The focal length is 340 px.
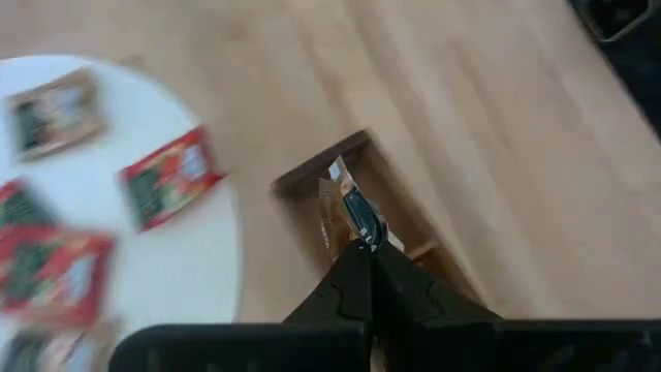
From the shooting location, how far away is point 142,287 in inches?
9.55

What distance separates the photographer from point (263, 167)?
0.858 ft

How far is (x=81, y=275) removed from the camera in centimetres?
24.2

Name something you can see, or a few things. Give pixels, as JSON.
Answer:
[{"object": "sachet", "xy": [346, 207]}]

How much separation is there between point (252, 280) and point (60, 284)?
13.9 centimetres

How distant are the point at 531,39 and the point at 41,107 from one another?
0.415 m

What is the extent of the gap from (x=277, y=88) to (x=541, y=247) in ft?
0.784

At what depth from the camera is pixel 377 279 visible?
0.280 ft

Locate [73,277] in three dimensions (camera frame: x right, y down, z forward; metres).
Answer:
(-0.189, 0.064, 0.241)

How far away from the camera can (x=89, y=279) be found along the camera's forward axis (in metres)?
0.242

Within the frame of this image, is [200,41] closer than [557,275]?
No

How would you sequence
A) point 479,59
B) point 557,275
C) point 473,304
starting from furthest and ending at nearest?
1. point 479,59
2. point 557,275
3. point 473,304

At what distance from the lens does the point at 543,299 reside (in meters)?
0.237

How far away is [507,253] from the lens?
0.244 metres

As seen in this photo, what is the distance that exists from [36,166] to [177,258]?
0.463ft

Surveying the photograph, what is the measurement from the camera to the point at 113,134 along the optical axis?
0.269 m

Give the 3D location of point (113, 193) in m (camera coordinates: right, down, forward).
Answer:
(-0.172, 0.003, 0.259)

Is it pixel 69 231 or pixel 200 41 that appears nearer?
pixel 69 231
